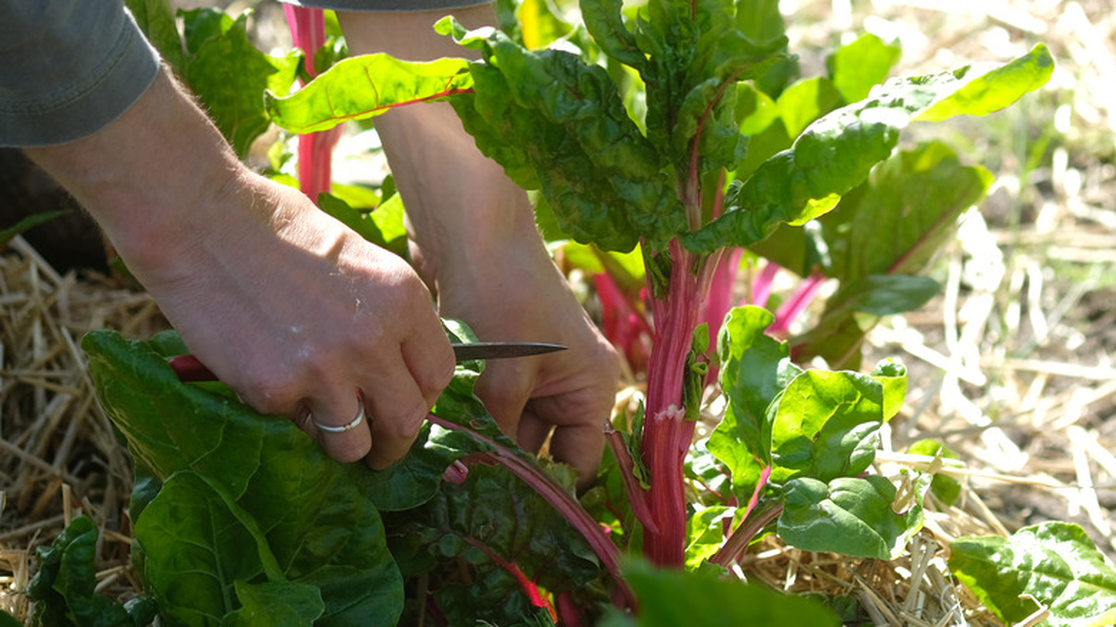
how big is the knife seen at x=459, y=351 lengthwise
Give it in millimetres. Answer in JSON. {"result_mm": 203}
